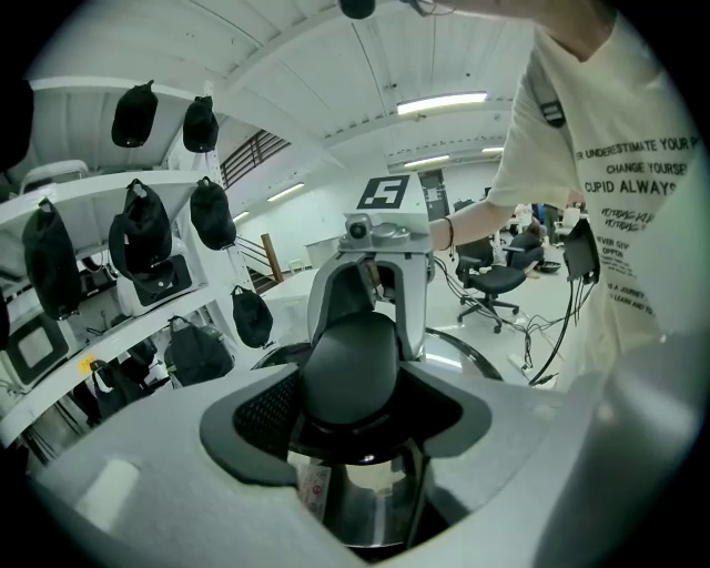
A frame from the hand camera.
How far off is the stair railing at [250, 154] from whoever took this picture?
~3.07 metres
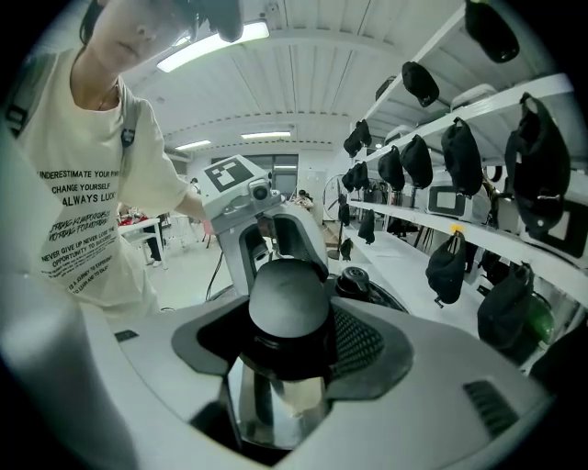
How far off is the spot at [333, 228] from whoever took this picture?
~3.82 metres
